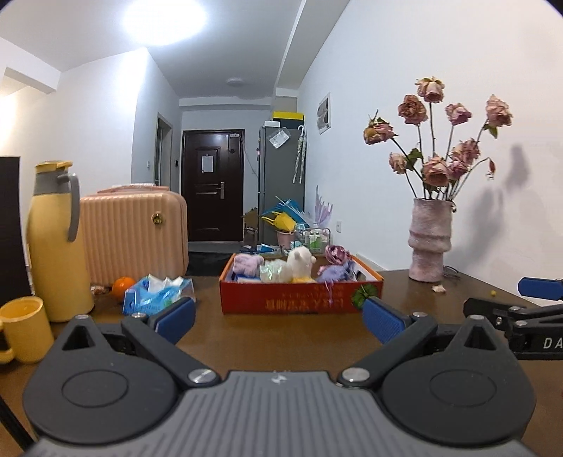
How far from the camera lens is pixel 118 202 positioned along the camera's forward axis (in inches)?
20.52

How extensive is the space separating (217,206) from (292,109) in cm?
220.7

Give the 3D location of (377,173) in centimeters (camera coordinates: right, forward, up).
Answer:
(55.5, 141.1, 35.1)

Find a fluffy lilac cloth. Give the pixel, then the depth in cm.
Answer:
(247, 263), 54.0 cm

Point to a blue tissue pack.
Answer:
[158, 294]

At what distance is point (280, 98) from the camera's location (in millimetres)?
3594

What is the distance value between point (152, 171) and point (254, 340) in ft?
11.052

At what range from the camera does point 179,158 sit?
173.74 inches

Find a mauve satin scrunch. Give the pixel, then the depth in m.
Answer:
(335, 254), 0.673 m

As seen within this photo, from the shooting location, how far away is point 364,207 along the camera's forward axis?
1.592 meters

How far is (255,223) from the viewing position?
13.218 ft

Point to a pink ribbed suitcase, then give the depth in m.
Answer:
(135, 231), 0.541 m

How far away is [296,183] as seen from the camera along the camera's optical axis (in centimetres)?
317.5

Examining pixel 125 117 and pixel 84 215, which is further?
pixel 125 117

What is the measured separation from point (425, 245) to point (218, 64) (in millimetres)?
3485

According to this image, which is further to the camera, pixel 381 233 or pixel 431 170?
pixel 381 233

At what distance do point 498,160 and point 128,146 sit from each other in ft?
9.811

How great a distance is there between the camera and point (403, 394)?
4.8cm

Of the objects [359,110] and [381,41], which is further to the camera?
[359,110]

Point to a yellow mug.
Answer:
(23, 326)

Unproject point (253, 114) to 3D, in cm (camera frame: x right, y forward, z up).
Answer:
(-48.4, 449.3, 222.0)

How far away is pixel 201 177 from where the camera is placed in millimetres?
4618

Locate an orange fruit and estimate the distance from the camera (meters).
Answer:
[123,283], 0.493 meters
